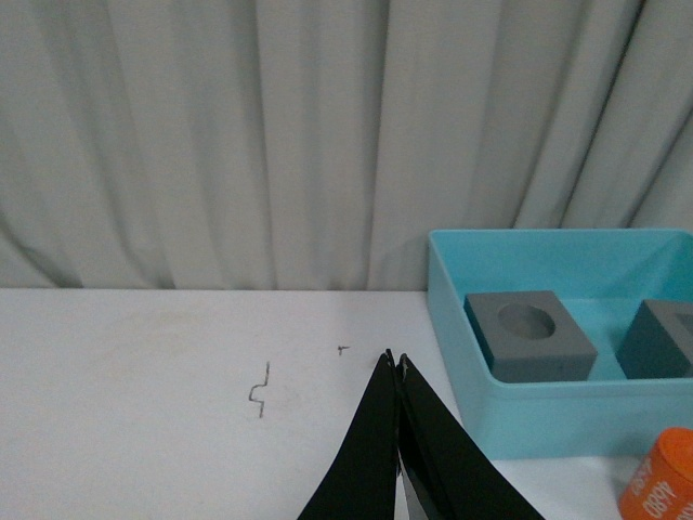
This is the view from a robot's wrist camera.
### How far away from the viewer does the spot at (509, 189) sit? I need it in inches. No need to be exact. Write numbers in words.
Nineteen inches

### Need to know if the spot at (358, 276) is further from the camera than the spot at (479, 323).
Yes

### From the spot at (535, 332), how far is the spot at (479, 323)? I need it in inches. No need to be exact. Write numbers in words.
Two inches

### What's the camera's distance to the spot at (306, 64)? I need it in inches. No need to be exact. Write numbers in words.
Sixteen inches

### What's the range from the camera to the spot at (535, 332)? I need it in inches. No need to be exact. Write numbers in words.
Sixteen inches

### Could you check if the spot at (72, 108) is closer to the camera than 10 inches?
No

